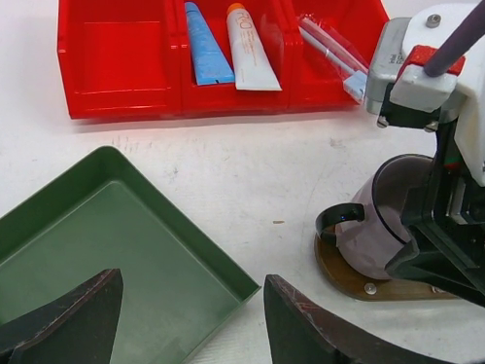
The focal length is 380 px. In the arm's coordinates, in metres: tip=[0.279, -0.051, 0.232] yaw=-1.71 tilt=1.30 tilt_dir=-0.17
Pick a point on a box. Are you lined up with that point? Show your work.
Box: at (89, 252)
Going straight down, the gripper lands at: (178, 352)
Error right in the picture ≈ -0.092 m
Error up in the picture ≈ 0.093 m
Picture right, in the arm's axes = (cos(yaw), sin(yaw)) = (cos(-1.71), sin(-1.71)) = (-0.139, -0.990)
Picture up, in the arm's axes = (-sin(yaw), cos(yaw)) = (0.990, -0.139)
Move = error right × picture right + error up × picture up = -0.092 × (-0.139, -0.990) + 0.093 × (0.990, -0.139) = (0.105, 0.078) m
New position = tip + move = (0.279, -0.051) + (0.105, 0.078) = (0.384, 0.027) m
Distance to move = √(0.105² + 0.078²) = 0.131 m
Lined up (within 0.02 m)? 0.131 ≥ 0.02, so no
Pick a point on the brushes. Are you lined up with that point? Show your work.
Brushes: at (333, 43)
Going straight down, the gripper lands at: (178, 352)
Error right in the picture ≈ 0.172 m
Error up in the picture ≈ 0.354 m
Picture right, in the arm's axes = (cos(yaw), sin(yaw)) = (cos(-1.71), sin(-1.71)) = (-0.139, -0.990)
Picture up, in the arm's axes = (-sin(yaw), cos(yaw)) = (0.990, -0.139)
Move = error right × picture right + error up × picture up = 0.172 × (-0.139, -0.990) + 0.354 × (0.990, -0.139) = (0.327, -0.219) m
New position = tip + move = (0.279, -0.051) + (0.327, -0.219) = (0.606, -0.270) m
Distance to move = √(0.327² + (-0.219)²) = 0.394 m
Lined up (within 0.02 m)? 0.394 ≥ 0.02, so no
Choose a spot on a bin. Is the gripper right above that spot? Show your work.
Bin: at (114, 57)
Going straight down, the gripper lands at: (178, 352)
Error right in the picture ≈ -0.094 m
Error up in the picture ≈ 0.347 m
Picture right, in the arm's axes = (cos(yaw), sin(yaw)) = (cos(-1.71), sin(-1.71)) = (-0.139, -0.990)
Picture up, in the arm's axes = (-sin(yaw), cos(yaw)) = (0.990, -0.139)
Move = error right × picture right + error up × picture up = -0.094 × (-0.139, -0.990) + 0.347 × (0.990, -0.139) = (0.357, 0.045) m
New position = tip + move = (0.279, -0.051) + (0.357, 0.045) = (0.636, -0.006) m
Distance to move = √(0.357² + 0.045²) = 0.360 m
Lined up (within 0.02 m)? 0.360 ≥ 0.02, so no
